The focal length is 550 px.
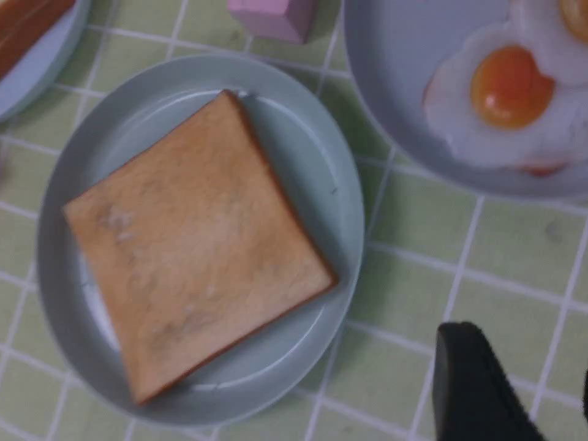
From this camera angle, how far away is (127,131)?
0.330m

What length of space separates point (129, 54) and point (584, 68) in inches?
9.90

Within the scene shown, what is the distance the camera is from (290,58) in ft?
1.010

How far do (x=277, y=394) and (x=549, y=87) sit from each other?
0.192 metres

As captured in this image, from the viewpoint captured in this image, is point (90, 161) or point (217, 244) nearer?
point (217, 244)

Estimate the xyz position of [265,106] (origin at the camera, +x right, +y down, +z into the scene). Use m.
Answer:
(-0.015, -0.062, 0.304)

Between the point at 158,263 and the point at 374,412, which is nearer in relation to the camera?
the point at 374,412

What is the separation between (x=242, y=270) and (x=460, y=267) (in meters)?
0.107

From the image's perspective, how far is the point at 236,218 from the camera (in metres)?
0.284

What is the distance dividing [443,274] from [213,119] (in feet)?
0.470

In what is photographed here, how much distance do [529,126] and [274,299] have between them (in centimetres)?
14.6

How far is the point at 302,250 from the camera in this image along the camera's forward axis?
27.0 centimetres

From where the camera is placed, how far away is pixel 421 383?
0.865ft

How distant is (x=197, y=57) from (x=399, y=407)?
0.683 feet

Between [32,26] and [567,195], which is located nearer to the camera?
[567,195]

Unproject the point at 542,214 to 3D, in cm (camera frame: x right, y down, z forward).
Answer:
(11.6, -0.3, 25.6)

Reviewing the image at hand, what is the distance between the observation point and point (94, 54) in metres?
0.352

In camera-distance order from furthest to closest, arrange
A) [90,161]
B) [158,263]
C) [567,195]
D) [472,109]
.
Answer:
[90,161] → [158,263] → [472,109] → [567,195]

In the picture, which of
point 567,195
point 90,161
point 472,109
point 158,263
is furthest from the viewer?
point 90,161

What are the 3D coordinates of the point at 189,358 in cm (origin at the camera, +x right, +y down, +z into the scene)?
(-5.3, 7.0, 28.1)

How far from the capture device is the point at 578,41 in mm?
253

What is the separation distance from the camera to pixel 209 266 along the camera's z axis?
0.285 m

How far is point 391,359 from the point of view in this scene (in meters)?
0.270
